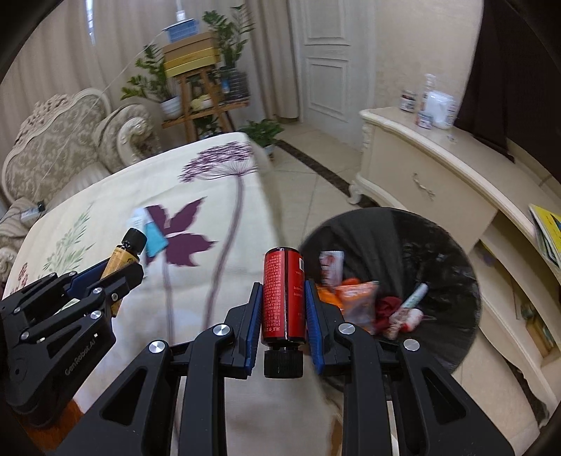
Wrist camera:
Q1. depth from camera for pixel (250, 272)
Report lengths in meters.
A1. Maybe 0.172 m.

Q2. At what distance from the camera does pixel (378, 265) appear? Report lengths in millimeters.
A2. Roughly 307 mm.

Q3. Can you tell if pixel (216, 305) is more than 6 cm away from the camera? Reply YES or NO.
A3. YES.

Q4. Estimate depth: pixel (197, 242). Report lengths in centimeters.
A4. Maybe 19.9 cm.

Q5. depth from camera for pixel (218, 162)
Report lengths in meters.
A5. The depth is 0.300 m.

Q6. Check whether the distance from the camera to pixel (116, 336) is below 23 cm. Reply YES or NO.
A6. YES.

